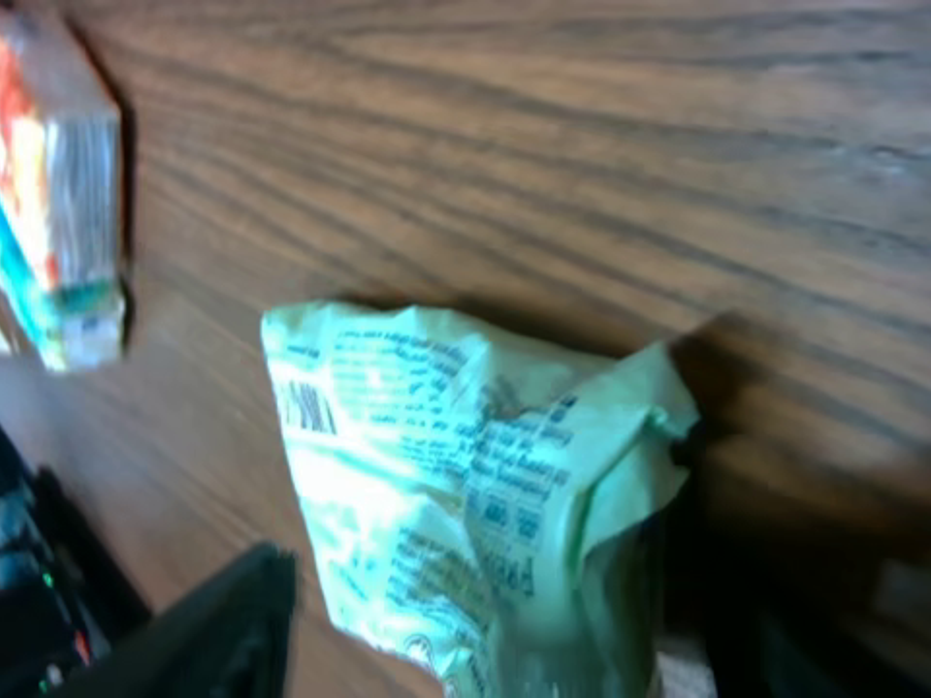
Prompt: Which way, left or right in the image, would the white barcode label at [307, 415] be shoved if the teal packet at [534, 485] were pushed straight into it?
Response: left

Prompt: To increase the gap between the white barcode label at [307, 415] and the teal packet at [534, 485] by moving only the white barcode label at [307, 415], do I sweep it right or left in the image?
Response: left

